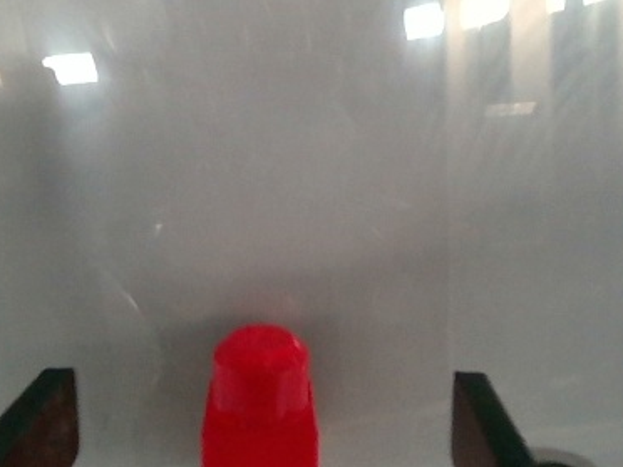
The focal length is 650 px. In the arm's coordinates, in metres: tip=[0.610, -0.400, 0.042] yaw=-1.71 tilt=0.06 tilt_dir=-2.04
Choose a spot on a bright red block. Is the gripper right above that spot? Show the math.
Bright red block: at (260, 441)
Where the gripper would land: (264, 397)
Offset right in the picture ≈ -0.002 m
Offset up in the picture ≈ -0.010 m
Picture right, in the arm's axes = (cos(yaw), sin(yaw)) = (cos(-1.71), sin(-1.71)) = (-0.139, -0.990)
Picture up, in the arm's axes = (-sin(yaw), cos(yaw)) = (0.990, -0.139)
Move = offset right × picture right + offset up × picture up = -0.002 × (-0.139, -0.990) + (-0.010) × (0.990, -0.139) = (-0.010, 0.003) m
New position = tip + move = (0.610, -0.400) + (-0.010, 0.003) = (0.600, -0.397) m
Distance to move = √((-0.010)² + 0.003²) = 0.010 m
Lined up (within 0.02 m)? 0.010 < 0.02, so yes
